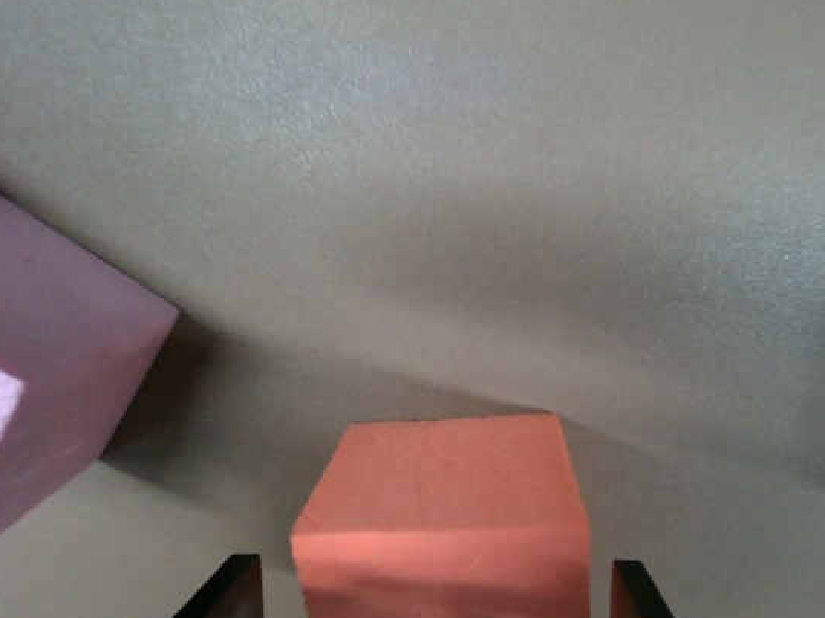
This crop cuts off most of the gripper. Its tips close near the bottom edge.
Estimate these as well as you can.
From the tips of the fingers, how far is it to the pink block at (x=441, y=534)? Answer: 0.050 meters
